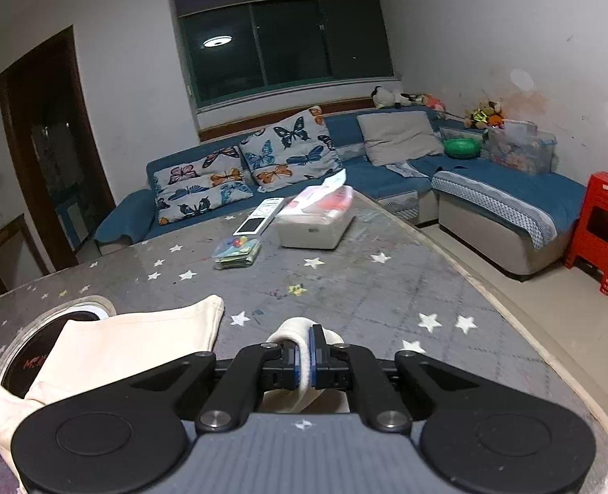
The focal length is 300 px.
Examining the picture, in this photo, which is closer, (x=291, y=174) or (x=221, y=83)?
(x=291, y=174)

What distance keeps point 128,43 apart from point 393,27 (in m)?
2.502

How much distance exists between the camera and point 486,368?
0.201 meters

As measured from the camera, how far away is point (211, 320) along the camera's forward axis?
30.6 cm

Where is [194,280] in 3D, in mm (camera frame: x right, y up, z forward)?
(-159, -48, 414)

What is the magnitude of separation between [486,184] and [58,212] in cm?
370.5

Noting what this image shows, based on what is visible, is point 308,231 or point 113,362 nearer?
point 113,362

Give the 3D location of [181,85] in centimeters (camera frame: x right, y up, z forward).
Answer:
(-87.2, 116.7, 178.6)

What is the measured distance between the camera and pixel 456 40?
174.1cm

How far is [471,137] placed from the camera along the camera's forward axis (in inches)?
71.11

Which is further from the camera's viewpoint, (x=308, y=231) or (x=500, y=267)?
(x=500, y=267)

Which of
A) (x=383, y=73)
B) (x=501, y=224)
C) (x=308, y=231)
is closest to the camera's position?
(x=308, y=231)

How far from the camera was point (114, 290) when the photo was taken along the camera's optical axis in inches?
17.10

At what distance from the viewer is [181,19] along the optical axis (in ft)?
6.641

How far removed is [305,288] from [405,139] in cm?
203.0

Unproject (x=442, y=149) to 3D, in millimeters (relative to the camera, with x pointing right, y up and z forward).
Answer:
(1016, 720, 1950)

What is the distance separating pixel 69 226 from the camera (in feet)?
8.454

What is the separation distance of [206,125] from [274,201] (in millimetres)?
2099

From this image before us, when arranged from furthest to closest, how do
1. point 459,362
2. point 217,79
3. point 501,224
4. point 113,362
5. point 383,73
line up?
point 383,73, point 217,79, point 501,224, point 113,362, point 459,362

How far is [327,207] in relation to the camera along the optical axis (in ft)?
1.353

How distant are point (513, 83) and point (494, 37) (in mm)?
371

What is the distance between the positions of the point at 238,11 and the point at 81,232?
2977 millimetres

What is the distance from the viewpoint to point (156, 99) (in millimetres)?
1768
